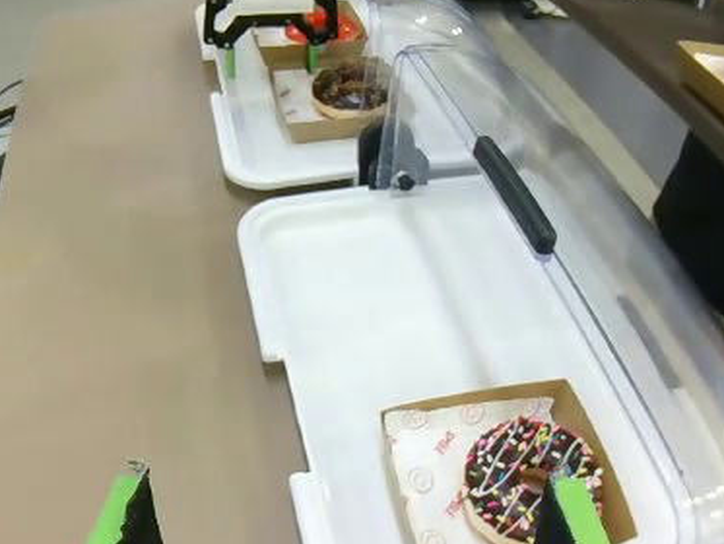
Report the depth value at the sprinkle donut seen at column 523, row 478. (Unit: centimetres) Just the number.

42.5

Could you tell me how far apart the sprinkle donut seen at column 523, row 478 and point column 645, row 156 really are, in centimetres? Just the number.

211.9

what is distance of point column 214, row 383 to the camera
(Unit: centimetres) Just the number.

51.7

